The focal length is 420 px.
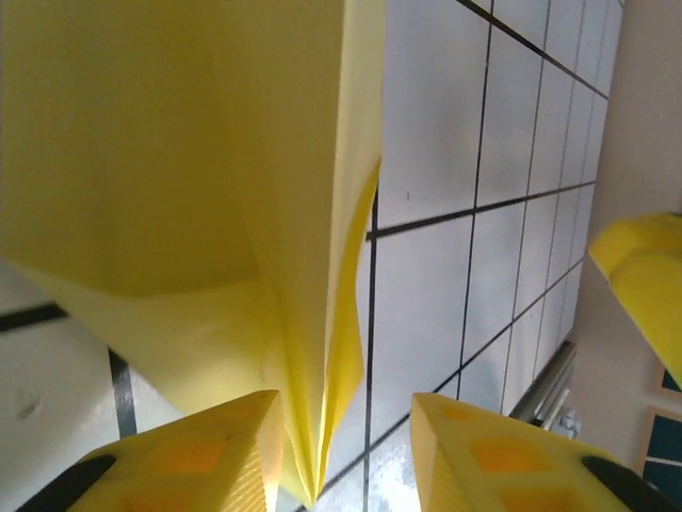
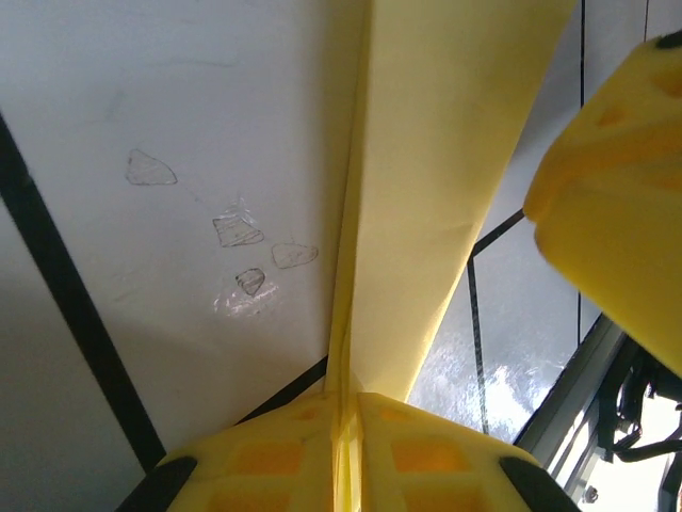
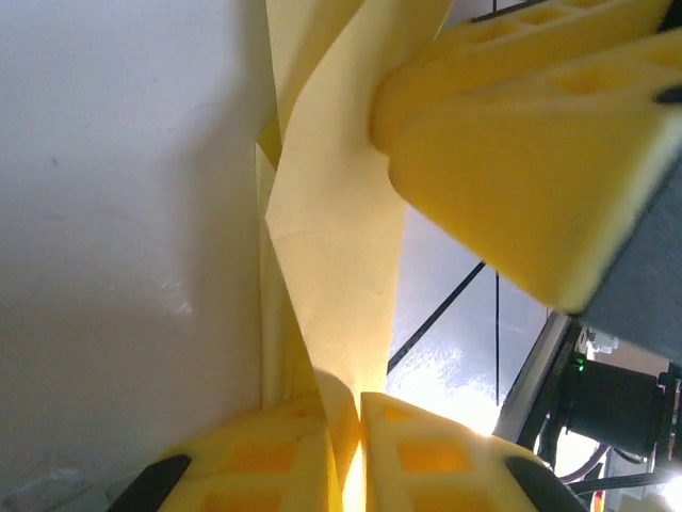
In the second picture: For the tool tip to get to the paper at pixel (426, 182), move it 20 mm to the right, 43 mm up and 32 mm forward.
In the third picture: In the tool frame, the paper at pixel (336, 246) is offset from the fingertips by 2 mm to the left, 34 mm up and 15 mm forward.
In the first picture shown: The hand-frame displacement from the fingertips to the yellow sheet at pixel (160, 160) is 42 mm to the left, 50 mm up and 26 mm forward.
